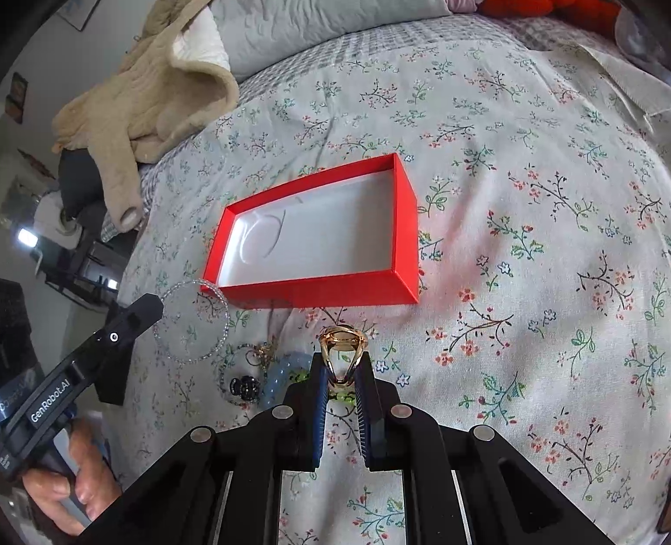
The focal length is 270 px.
Can you measure the black bead seen at (244, 387) to the spot at pixel (545, 368)? (Unit: cm) Answer in a sentence.

The estimated distance from the spot at pixel (545, 368) to the black bead seen at (244, 387) is 23 cm.

depth of the black bead seen at (244, 387)
(Unit: cm) Answer in a sentence.

The black bead seen at (244, 387) lies at roughly 21 cm from the camera.

Give the depth of the spot at pixel (484, 116) relative to the camera. (Unit: cm) Answer in a sentence.

From the viewpoint of this photo, the spot at pixel (484, 116) is 23 cm away.

Compute the norm of the vector from the spot at pixel (170, 94) to the spot at pixel (218, 407). (Unit: cm) Answer in a sentence.

The straight-line distance between the spot at pixel (170, 94) and the spot at pixel (218, 407) is 96 cm.

The spot at pixel (141, 202) is how far from the spot at pixel (505, 109)? (Unit: cm) Answer in a sentence.

A string stretched from the spot at pixel (505, 109) to the spot at pixel (141, 202) would measure 94 cm.

